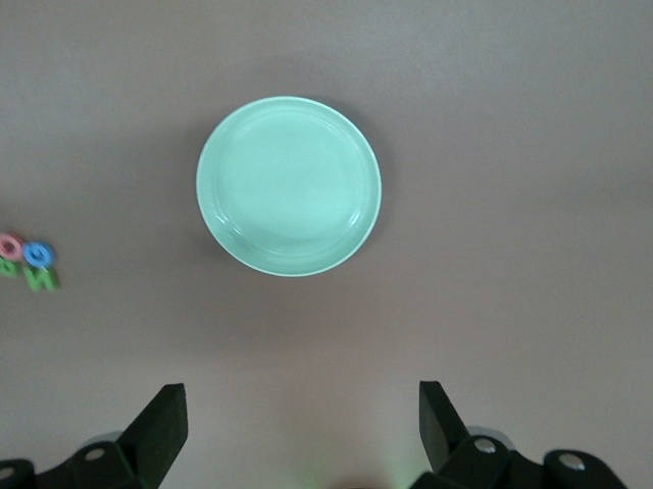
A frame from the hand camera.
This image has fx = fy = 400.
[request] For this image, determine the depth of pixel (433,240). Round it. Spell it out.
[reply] forty-seven centimetres
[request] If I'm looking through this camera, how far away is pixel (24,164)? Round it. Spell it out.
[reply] forty-four centimetres
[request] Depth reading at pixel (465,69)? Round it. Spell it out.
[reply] forty centimetres
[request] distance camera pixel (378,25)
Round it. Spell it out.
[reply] thirty-nine centimetres
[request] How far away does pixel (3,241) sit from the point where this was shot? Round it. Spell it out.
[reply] forty-eight centimetres
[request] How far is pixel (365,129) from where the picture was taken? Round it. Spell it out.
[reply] forty-two centimetres
